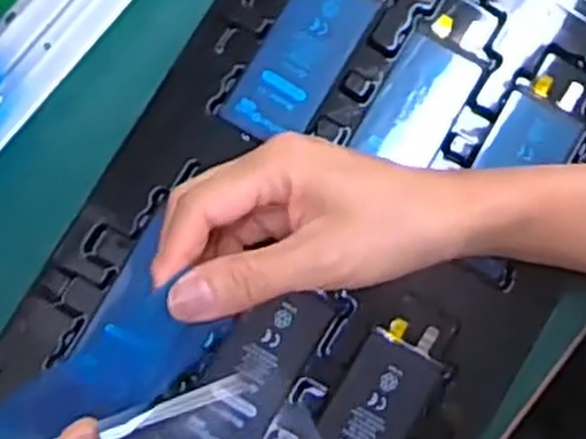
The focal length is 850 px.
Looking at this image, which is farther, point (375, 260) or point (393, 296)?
point (393, 296)

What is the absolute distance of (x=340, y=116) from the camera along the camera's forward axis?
17.09 inches

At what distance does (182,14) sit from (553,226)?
0.23 meters

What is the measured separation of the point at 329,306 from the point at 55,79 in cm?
18.7

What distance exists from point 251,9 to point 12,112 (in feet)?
0.44

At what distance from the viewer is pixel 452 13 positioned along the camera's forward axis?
440 millimetres

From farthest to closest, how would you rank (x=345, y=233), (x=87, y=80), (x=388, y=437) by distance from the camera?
1. (x=87, y=80)
2. (x=388, y=437)
3. (x=345, y=233)

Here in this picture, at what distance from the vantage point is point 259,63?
43.8cm

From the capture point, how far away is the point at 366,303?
432 mm

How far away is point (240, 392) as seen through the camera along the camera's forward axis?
0.42 metres

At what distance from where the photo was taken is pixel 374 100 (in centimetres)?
43.6

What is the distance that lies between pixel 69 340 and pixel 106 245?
0.05 metres

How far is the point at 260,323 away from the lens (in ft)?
1.40

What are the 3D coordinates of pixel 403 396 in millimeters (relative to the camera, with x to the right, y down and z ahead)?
(56, 89, 425)

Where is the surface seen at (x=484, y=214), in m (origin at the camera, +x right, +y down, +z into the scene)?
(0.079, -0.002, 0.345)

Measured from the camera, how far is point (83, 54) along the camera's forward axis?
0.47 metres

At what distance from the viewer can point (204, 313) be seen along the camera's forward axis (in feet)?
1.07

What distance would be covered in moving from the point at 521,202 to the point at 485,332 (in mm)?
99

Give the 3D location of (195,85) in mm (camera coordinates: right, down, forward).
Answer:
(-48, -68, 440)

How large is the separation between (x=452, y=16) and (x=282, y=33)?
8.9 centimetres

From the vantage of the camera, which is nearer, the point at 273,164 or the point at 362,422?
the point at 273,164

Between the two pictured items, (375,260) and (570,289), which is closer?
(375,260)

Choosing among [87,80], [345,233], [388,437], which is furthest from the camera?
[87,80]
